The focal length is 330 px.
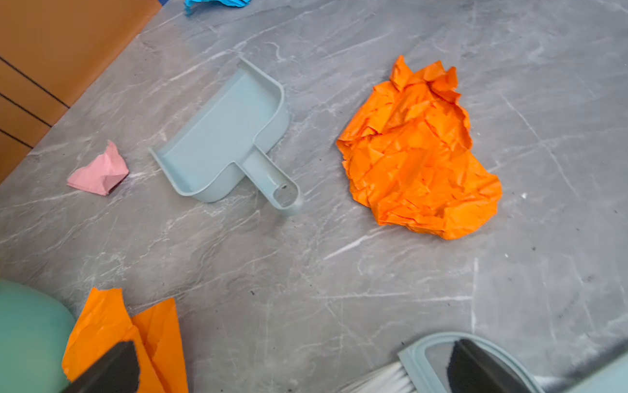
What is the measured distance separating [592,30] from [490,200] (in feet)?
0.463

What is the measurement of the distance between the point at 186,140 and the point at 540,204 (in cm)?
28.8

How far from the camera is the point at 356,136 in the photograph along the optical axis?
9.08 inches

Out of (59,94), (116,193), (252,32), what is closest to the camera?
(116,193)

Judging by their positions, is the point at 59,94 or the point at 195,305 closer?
the point at 195,305

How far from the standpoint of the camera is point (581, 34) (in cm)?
22.7

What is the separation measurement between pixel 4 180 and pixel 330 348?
47.4cm

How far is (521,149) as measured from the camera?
0.691 feet

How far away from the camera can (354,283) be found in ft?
0.693

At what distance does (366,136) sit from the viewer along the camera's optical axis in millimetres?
230

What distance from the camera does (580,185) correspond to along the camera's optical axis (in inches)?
7.61

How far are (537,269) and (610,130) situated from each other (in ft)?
0.301

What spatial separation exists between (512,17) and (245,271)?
26.9 centimetres

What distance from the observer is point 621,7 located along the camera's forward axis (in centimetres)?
22.6

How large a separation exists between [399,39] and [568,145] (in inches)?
5.72

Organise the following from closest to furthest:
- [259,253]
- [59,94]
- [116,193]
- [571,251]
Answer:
[571,251] → [259,253] → [116,193] → [59,94]

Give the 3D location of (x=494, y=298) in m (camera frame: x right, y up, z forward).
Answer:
(0.096, -0.051, 0.186)

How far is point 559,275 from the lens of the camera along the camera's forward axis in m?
0.181

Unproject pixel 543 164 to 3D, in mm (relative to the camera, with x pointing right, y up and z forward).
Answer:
(137, 19, 203)

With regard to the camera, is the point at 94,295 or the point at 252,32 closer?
the point at 94,295

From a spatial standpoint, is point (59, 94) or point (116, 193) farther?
point (59, 94)

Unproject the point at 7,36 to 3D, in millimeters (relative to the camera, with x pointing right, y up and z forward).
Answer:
(-381, 186, 370)

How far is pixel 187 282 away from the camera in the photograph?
0.825 ft
